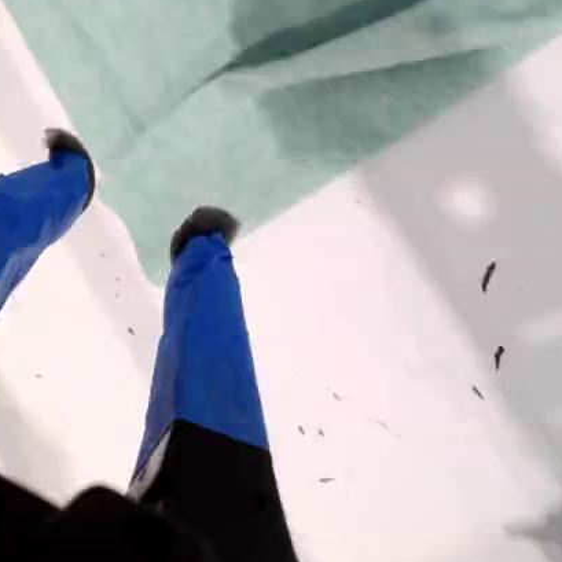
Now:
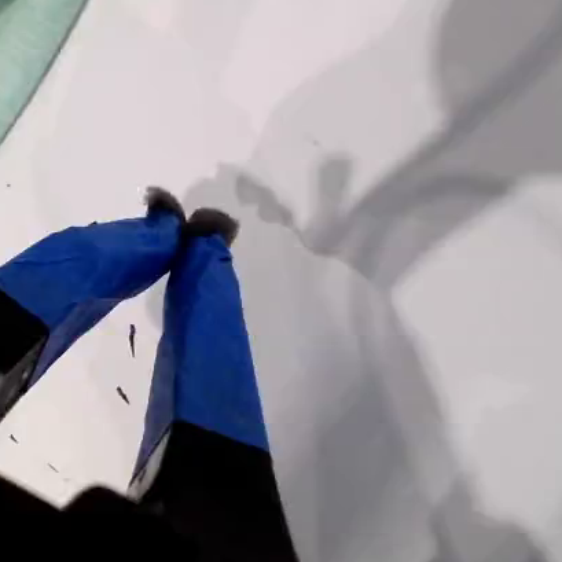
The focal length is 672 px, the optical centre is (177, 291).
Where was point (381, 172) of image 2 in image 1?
out of view
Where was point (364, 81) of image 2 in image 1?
out of view
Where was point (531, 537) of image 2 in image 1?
out of view
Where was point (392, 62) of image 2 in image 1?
out of view
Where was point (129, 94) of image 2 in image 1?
[504, 78]
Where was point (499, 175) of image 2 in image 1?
out of view
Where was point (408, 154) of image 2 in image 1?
out of view
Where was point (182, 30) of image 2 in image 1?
out of view
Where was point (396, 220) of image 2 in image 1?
out of view
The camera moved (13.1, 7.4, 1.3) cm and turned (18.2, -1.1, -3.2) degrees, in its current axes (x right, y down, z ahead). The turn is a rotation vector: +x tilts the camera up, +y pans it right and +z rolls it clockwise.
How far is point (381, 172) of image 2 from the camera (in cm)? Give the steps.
Match in image 1: out of view, so can't triangulate
Estimated depth ≈ 17.7 cm
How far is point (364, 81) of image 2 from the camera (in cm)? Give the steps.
Match in image 1: out of view, so can't triangulate
Estimated depth ≈ 17.7 cm
